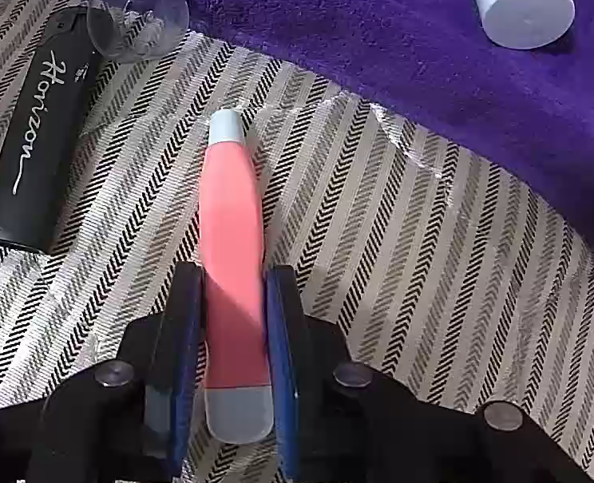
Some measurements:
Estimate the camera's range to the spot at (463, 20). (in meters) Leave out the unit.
0.161

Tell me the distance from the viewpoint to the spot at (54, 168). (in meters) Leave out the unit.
0.120

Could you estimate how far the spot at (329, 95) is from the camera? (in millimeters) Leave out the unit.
149

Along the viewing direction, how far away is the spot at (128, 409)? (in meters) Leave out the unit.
0.077

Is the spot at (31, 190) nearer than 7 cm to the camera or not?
No.

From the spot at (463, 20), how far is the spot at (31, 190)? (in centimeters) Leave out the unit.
15.7

